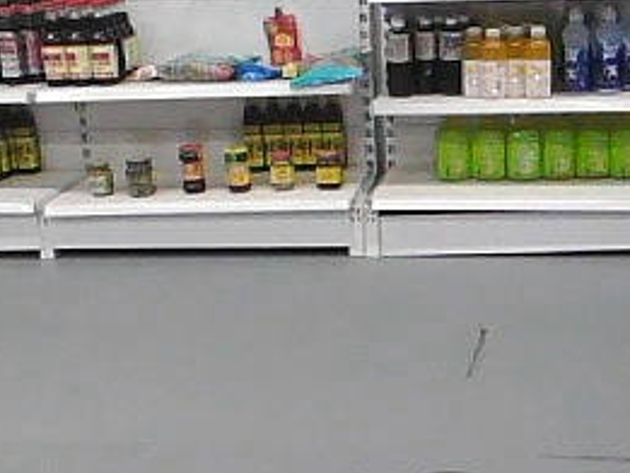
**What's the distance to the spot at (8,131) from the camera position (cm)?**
Approx. 368.6 centimetres

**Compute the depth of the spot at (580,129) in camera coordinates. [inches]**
Approx. 127.5 inches

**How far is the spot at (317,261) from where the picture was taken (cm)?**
Approx. 321.8 centimetres

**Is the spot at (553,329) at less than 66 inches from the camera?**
No

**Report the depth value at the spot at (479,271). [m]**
Approx. 3.072 metres

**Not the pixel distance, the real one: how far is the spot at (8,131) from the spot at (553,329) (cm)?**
Approx. 185.3 centimetres

